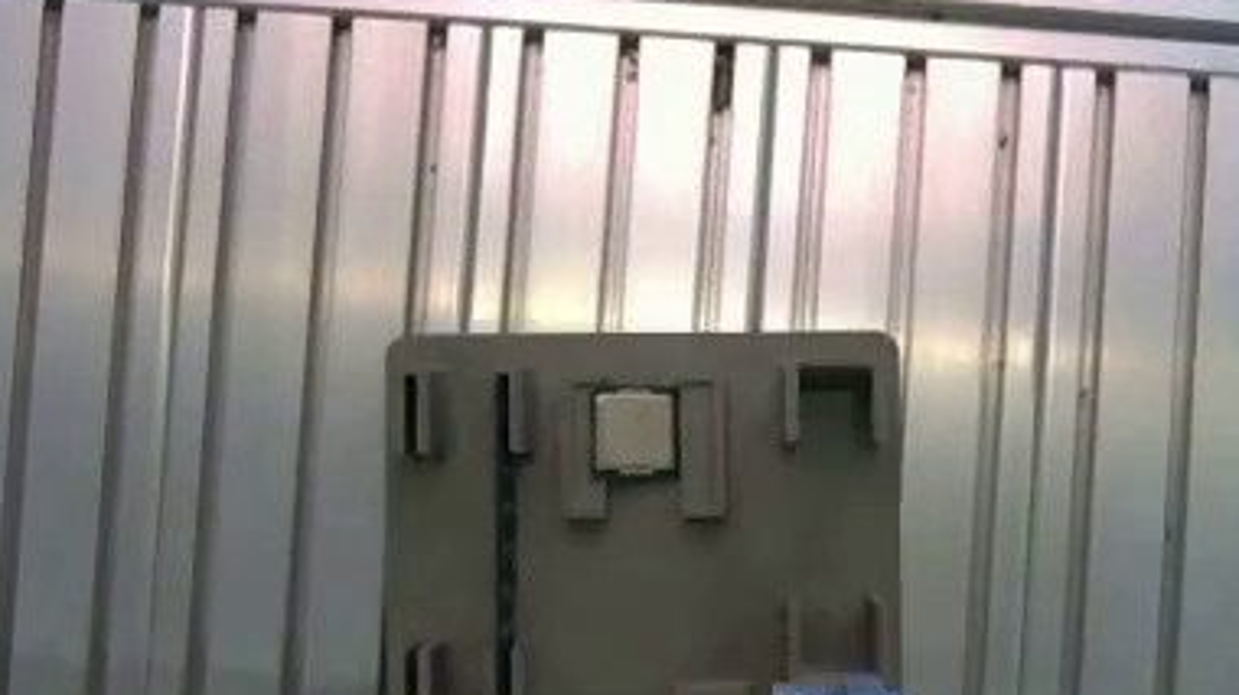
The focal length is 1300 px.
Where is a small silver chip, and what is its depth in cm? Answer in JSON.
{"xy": [634, 419], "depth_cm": 51.6}
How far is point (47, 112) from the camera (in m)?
0.534
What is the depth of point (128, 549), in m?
0.527
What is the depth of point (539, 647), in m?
0.522
